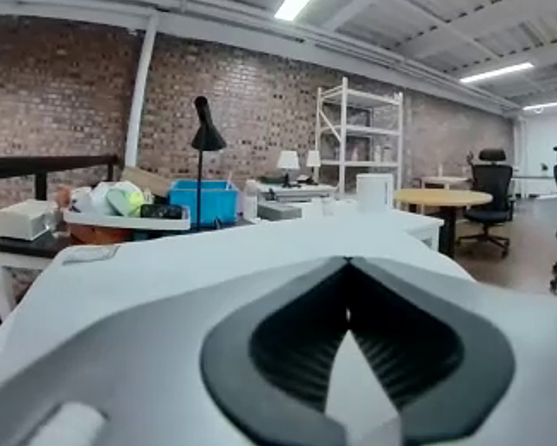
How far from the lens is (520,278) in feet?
5.83

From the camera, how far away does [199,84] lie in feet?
8.82

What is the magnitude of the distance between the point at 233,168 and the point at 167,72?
1330 mm

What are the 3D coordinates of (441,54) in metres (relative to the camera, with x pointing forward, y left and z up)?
(3.038, -2.624, 2.640)

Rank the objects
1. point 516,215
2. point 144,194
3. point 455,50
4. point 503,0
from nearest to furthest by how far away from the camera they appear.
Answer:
point 144,194
point 503,0
point 455,50
point 516,215

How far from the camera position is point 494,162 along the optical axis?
2.56m

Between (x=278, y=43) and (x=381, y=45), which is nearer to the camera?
(x=278, y=43)

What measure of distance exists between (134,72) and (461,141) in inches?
221.11

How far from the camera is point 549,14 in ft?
4.44

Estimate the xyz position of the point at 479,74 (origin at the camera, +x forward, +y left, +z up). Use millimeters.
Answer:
(2659, -2966, 2043)

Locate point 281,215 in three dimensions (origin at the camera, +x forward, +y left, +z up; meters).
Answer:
(1.176, -0.014, 0.032)

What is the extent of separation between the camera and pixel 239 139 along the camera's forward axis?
2.98 meters

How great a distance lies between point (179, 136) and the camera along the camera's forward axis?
109.08 inches

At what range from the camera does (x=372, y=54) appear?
9.551 feet

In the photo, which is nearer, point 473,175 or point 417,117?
point 473,175

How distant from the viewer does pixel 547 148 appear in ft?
11.14

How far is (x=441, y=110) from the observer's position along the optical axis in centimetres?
388.8

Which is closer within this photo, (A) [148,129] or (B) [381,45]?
(A) [148,129]

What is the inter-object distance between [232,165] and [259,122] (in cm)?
60.9

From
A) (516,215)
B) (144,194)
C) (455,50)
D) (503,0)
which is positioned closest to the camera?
(144,194)

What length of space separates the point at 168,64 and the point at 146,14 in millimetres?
617

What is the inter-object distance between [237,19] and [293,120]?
1.41m

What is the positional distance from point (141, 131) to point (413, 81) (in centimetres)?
416.1
